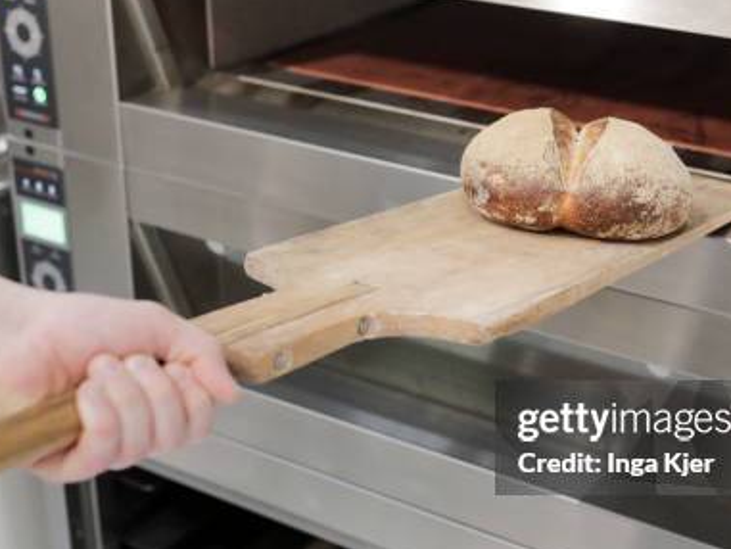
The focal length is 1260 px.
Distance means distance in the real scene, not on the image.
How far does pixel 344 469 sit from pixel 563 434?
211 mm

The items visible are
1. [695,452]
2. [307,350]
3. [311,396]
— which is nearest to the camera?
[307,350]

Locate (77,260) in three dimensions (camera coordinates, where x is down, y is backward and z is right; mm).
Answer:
(-14, -1235, -281)

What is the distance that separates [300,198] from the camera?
1.03 metres

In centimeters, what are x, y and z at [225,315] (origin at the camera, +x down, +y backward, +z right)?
(2, -70, -8)

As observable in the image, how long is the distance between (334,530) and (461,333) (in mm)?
483

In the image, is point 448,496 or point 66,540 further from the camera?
point 66,540

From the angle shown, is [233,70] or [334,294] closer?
[334,294]

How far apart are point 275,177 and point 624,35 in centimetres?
40

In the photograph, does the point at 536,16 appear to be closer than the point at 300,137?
No

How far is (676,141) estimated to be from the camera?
0.96m

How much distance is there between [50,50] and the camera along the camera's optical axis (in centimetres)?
116

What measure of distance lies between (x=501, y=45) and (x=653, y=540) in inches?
19.9

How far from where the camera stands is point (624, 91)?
108 cm

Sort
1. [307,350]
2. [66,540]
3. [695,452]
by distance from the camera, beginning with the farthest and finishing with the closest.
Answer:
[66,540]
[695,452]
[307,350]

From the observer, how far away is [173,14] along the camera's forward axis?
3.76 feet

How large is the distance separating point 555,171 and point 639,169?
54 mm

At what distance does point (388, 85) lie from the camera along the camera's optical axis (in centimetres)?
111

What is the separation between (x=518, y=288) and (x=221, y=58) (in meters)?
0.54

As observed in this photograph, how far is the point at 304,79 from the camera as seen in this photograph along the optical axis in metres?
1.14

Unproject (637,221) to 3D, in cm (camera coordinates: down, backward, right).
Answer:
(-3, -80, 17)

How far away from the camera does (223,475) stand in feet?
3.95

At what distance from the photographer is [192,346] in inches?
25.1
